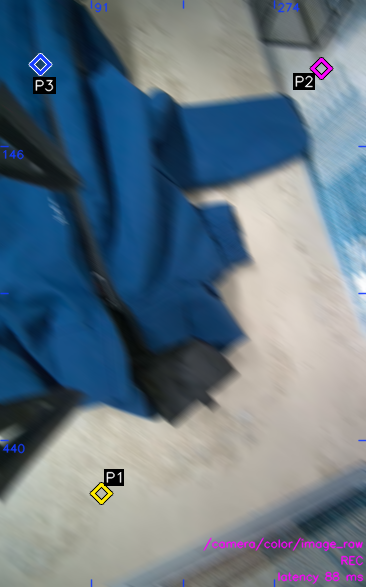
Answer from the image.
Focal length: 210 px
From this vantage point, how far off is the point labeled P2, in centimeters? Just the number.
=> 43.0
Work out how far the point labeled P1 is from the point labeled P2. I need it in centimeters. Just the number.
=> 81.2
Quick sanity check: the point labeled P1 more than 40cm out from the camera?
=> No
